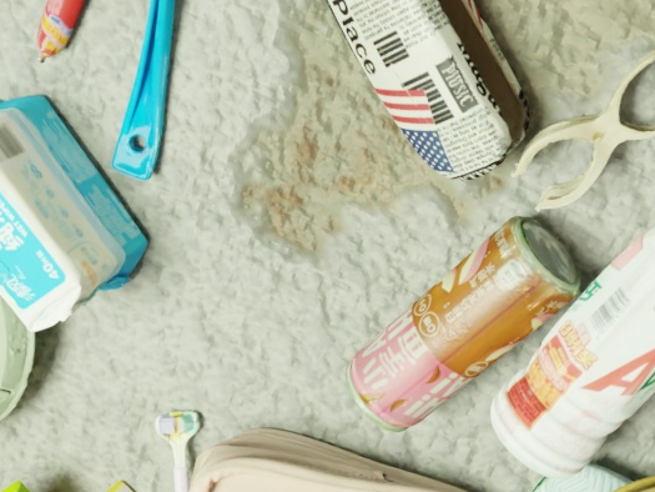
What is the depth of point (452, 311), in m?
0.64
